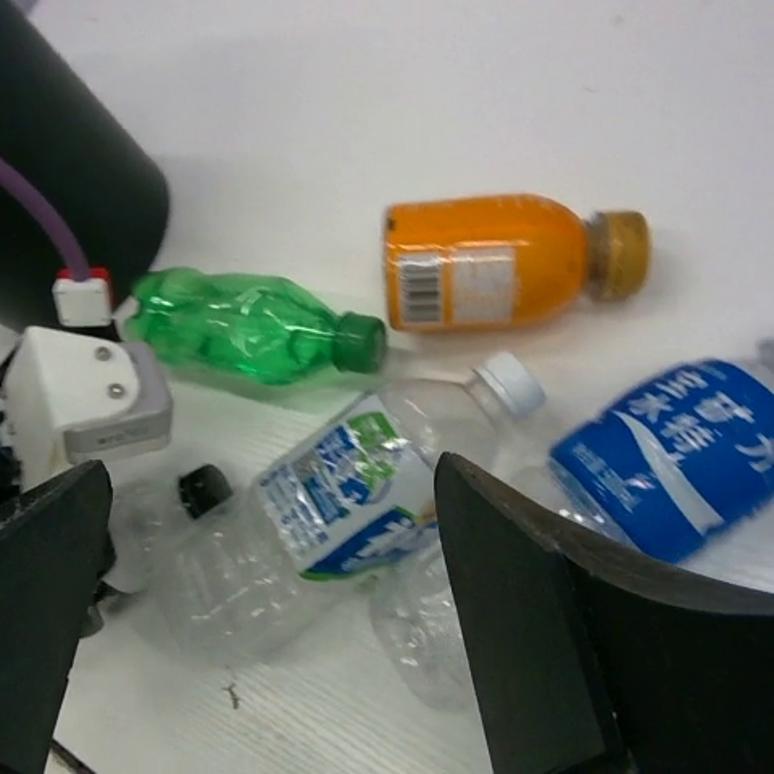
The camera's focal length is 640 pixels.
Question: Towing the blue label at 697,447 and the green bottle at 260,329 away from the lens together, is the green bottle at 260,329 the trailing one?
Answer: no

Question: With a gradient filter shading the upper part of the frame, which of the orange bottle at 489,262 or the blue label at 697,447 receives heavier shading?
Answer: the orange bottle

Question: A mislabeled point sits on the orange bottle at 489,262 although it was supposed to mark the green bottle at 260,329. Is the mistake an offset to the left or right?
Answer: right

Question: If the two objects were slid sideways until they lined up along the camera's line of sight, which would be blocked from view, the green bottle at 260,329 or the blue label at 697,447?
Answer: the green bottle

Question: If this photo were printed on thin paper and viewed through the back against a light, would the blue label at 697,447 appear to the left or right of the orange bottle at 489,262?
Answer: left

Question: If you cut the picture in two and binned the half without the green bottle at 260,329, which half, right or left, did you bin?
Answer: right

